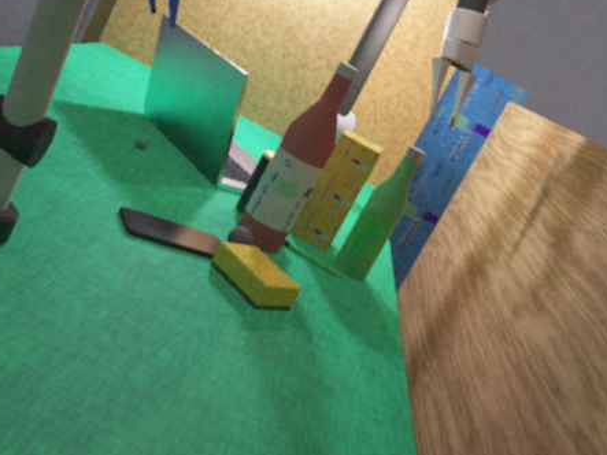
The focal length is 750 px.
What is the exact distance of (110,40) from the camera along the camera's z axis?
2.009 m

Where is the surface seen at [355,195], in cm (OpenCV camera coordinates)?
(8.7, -5.4, 124.8)

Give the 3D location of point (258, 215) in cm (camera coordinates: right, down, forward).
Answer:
(-6.7, -1.8, 111.3)

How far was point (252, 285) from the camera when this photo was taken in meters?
0.930

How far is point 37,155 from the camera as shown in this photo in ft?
2.399

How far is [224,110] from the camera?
1270 mm

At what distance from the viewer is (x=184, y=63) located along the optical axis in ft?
4.508

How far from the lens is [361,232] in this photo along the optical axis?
120.6 cm

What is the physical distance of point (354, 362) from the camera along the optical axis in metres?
0.930

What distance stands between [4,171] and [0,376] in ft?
0.736

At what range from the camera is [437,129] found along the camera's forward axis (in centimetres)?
275.3

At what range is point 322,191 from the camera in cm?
125.7

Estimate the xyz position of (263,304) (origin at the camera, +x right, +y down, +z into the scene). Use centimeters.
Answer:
(-4.9, 9.4, 93.0)
